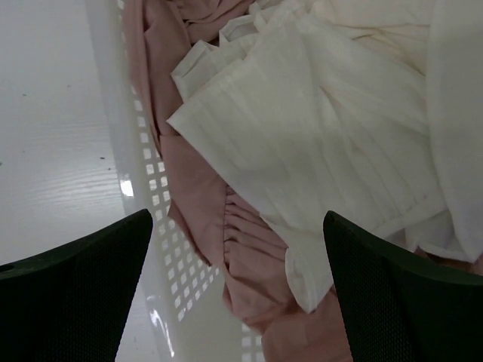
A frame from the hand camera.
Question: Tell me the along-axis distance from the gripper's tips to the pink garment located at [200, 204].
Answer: I'd say 4.0 centimetres.

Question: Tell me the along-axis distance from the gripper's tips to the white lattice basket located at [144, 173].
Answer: I'd say 4.0 centimetres.

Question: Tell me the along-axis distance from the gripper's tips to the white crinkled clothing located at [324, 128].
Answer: I'd say 6.9 centimetres.

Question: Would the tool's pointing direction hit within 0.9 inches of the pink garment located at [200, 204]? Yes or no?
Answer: no

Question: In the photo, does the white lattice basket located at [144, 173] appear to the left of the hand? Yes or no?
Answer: yes

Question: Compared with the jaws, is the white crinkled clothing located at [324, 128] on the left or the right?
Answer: For the white crinkled clothing located at [324, 128], it's right.

